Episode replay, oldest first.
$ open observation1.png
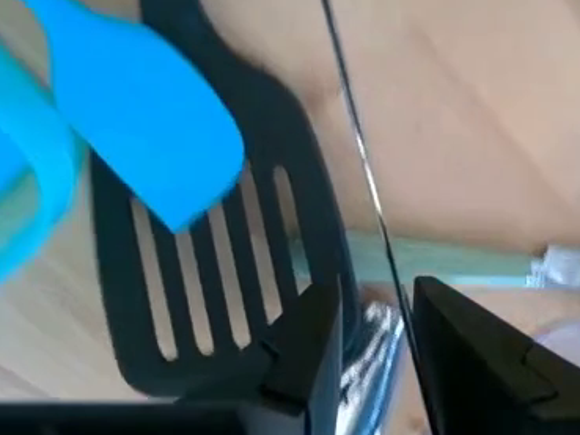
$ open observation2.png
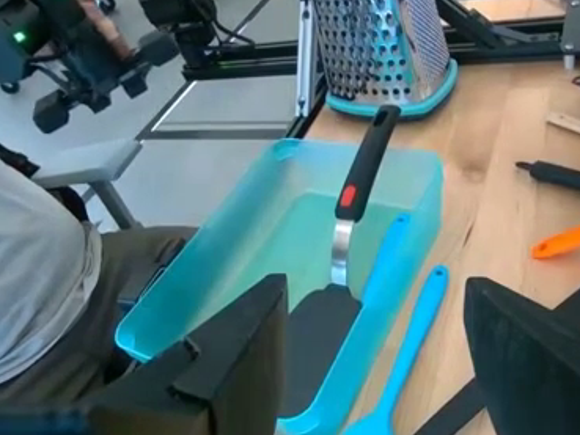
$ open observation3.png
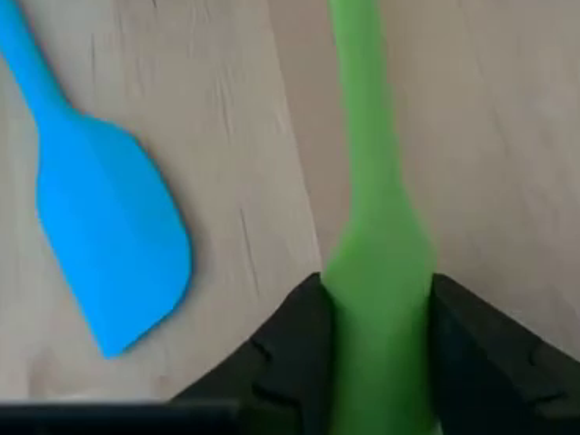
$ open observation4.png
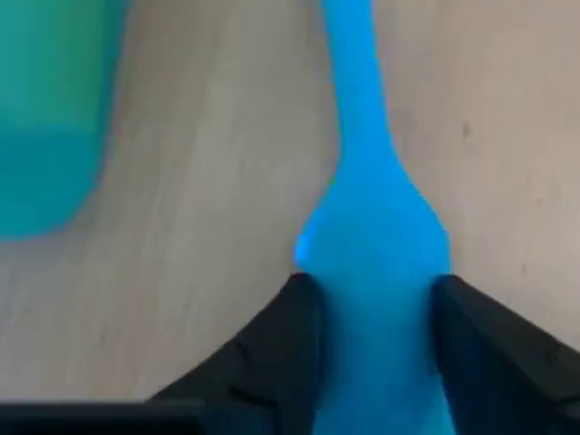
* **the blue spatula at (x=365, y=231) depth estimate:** 3.7 in
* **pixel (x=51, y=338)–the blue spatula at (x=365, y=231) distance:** 2.4 in
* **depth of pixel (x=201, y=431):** 1.4 in
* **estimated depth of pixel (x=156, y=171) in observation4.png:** 3.8 in
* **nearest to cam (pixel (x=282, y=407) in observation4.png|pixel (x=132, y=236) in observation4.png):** Pixel (x=282, y=407) in observation4.png
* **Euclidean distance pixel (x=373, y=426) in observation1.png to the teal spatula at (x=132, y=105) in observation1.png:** 6.1 in
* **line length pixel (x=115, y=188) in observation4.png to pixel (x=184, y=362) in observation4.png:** 1.3 in
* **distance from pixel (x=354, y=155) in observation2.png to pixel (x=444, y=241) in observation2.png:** 4.6 in
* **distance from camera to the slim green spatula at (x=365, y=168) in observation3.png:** 3.7 in
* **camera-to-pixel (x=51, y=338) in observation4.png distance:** 3.8 in
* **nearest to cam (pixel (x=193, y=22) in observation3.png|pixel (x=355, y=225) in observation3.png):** Pixel (x=355, y=225) in observation3.png
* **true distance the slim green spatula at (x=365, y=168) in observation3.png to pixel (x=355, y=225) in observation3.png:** 0.4 in
